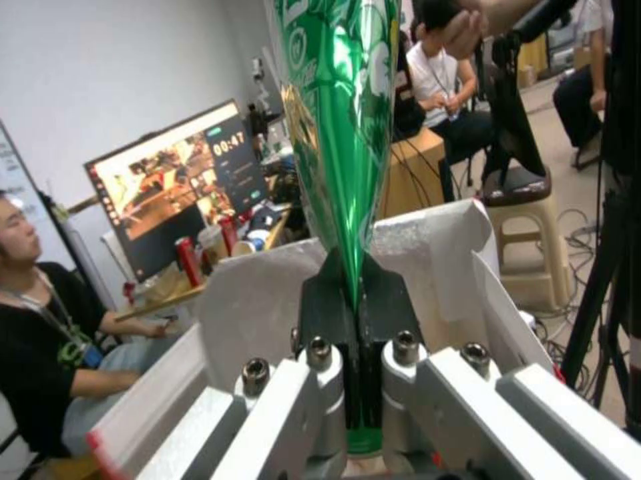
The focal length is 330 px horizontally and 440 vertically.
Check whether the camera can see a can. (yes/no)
Yes
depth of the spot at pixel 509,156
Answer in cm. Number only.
159
